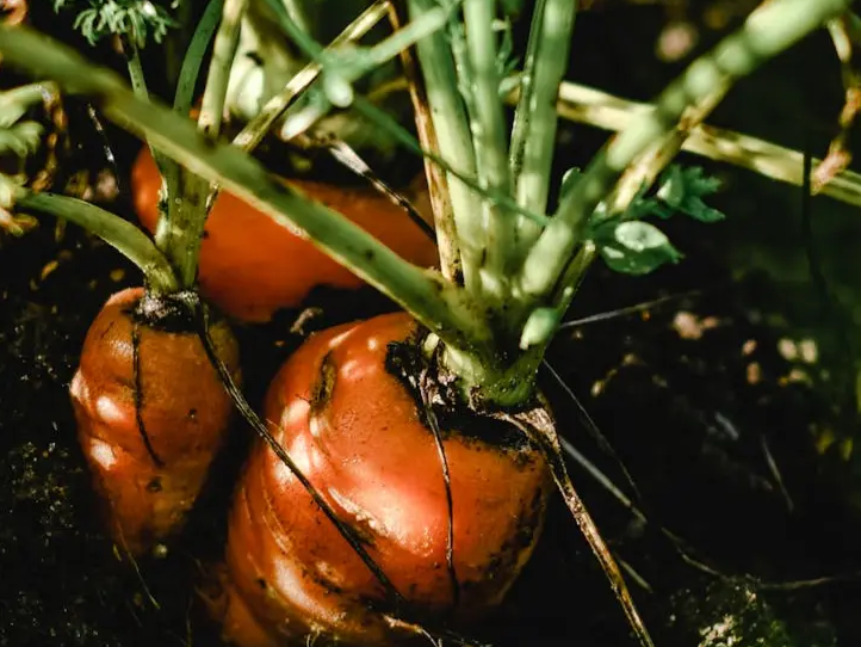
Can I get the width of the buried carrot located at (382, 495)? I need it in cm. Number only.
5.0
